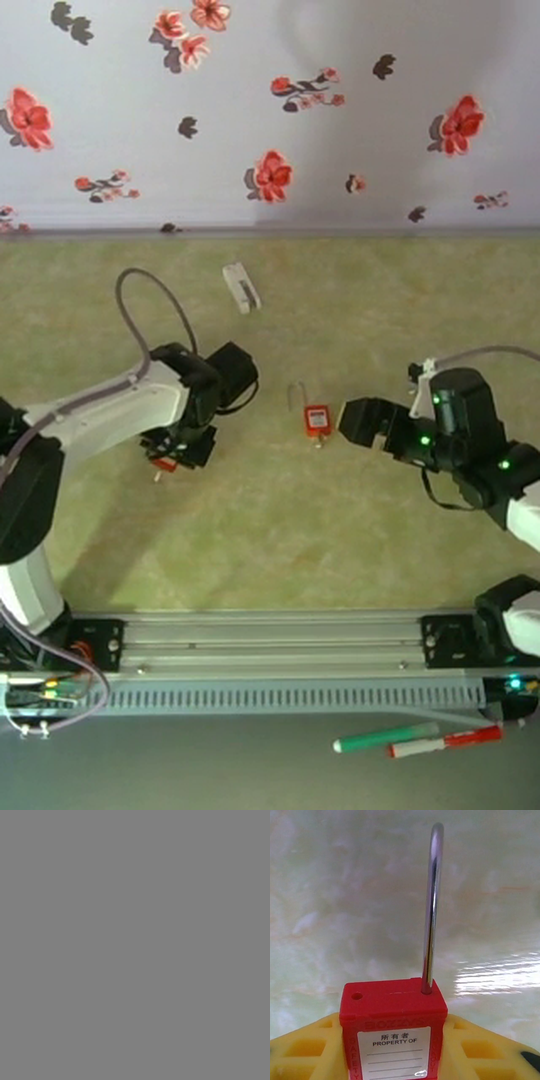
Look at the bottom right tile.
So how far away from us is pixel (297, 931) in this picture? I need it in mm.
around 165 millimeters

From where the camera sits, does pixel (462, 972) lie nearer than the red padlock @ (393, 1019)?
no

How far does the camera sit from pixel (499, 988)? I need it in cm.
around 13.7 centimeters

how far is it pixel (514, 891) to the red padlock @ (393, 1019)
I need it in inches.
around 3.6 inches

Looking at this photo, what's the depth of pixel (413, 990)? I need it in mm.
around 85 millimeters

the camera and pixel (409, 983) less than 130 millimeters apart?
yes

